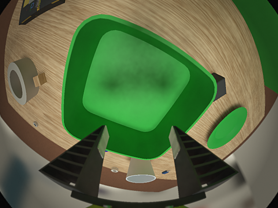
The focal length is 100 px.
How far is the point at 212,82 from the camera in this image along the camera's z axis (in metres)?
0.101

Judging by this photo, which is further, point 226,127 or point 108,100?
point 226,127

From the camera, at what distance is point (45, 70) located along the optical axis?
5.93 inches

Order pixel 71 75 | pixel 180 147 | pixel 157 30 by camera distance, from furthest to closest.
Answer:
1. pixel 157 30
2. pixel 71 75
3. pixel 180 147

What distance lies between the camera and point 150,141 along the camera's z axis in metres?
0.209

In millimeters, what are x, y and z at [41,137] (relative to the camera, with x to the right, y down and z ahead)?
(-2342, 804, 1591)

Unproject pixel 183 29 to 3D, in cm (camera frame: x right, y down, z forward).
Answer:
(7.4, -12.5, 12.7)

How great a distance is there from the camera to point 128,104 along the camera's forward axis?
197mm

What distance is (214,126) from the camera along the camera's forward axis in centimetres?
24.6

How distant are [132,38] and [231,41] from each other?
21.0 centimetres

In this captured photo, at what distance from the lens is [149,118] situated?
0.706ft

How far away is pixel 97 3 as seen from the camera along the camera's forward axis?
99 mm

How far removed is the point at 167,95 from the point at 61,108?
0.178 m

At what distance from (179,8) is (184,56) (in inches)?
4.61

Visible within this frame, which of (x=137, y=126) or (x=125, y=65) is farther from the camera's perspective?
(x=137, y=126)

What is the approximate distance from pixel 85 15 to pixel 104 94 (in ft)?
0.502

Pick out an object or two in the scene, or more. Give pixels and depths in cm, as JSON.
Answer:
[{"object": "bin", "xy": [131, 87], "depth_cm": 17.9}, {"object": "block", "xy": [39, 80], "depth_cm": 14.1}, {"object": "plug", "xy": [165, 171], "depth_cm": 37.3}, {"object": "cup", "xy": [140, 170], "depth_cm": 23.7}, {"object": "nut", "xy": [114, 168], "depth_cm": 34.3}, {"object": "plate", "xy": [227, 128], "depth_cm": 25.5}]

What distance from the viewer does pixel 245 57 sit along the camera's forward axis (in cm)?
13.7
